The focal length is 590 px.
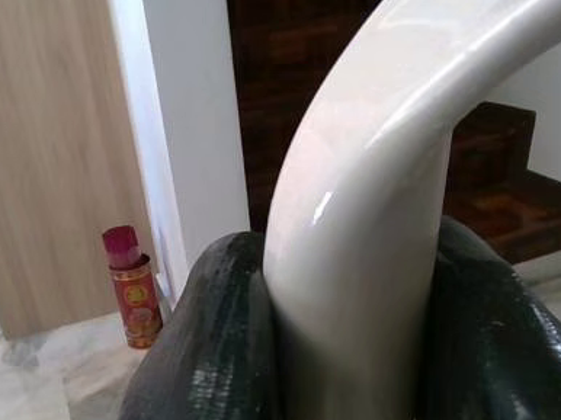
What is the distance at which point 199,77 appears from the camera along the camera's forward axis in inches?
39.84

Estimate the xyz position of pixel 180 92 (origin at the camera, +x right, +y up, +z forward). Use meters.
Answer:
(-0.170, 0.200, 1.010)

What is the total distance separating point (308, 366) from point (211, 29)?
0.981 m

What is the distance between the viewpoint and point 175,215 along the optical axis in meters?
1.119

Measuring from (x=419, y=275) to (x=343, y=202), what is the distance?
0.050 feet

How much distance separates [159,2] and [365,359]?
38.29 inches

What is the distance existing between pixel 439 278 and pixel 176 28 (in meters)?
0.967

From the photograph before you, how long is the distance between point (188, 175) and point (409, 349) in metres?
1.014

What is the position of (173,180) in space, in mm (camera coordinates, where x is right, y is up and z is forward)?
(-194, 53, 1063)

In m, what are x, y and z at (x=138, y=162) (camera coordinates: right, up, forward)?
(-0.347, 0.117, 1.435)

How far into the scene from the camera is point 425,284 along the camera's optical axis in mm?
72

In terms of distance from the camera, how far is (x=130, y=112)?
4.509 feet

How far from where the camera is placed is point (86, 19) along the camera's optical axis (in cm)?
131.3

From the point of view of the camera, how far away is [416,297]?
7.1 centimetres

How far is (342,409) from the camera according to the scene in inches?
3.02

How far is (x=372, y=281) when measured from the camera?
66 millimetres

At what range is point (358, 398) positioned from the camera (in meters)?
0.076
